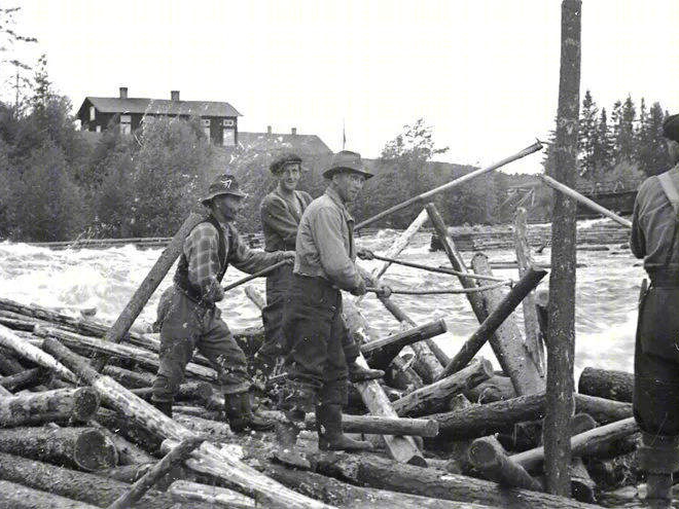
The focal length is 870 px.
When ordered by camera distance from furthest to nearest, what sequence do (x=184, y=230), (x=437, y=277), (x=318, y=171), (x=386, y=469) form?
1. (x=318, y=171)
2. (x=437, y=277)
3. (x=184, y=230)
4. (x=386, y=469)

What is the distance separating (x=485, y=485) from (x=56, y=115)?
51583 mm

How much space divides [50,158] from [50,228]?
195 inches

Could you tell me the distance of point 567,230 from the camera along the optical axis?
5062 millimetres

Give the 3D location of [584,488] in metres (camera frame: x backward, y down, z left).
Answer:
(-5.42, 1.47, -1.54)

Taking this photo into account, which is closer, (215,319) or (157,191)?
(215,319)

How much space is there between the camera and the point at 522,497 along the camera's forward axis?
462 centimetres

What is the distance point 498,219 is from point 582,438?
6237cm

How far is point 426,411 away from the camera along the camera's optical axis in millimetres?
7033

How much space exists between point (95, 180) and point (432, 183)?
29583 mm

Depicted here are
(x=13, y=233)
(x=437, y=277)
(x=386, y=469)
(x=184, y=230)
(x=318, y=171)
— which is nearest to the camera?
(x=386, y=469)

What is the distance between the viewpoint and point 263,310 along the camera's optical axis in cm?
803

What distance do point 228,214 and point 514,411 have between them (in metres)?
2.53

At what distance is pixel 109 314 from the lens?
62.8 feet

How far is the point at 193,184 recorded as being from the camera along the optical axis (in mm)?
50190

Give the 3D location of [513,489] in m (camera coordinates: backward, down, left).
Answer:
(-4.68, 1.28, -0.94)

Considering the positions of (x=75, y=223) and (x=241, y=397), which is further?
(x=75, y=223)

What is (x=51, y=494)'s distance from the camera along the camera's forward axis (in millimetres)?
4702

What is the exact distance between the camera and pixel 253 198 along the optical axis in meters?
51.5

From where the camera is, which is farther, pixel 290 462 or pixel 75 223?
pixel 75 223

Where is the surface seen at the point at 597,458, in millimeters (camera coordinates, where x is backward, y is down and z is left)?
(-6010, 1419, -1795)

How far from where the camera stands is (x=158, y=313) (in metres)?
6.76

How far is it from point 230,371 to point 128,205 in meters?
42.2
